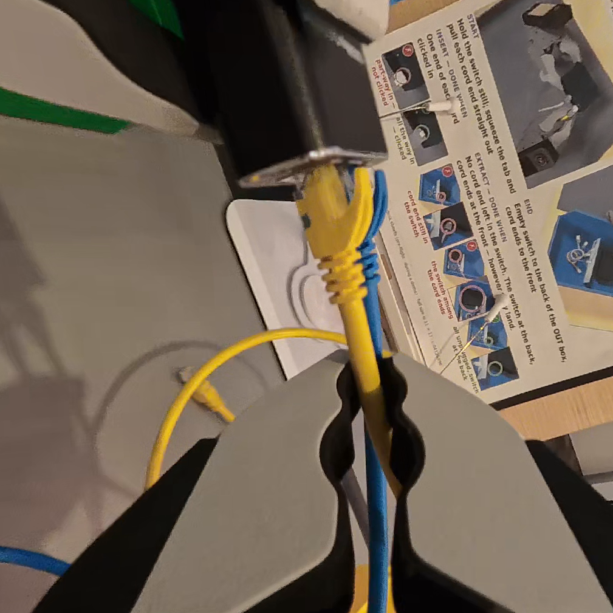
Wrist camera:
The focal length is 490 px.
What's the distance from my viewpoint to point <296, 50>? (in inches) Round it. 4 inches from the camera.
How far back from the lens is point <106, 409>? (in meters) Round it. Its depth is about 0.33 meters.
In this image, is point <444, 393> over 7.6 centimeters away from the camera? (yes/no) Yes.
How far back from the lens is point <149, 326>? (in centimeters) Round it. 38 centimeters from the camera.
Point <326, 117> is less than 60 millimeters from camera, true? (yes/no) No.
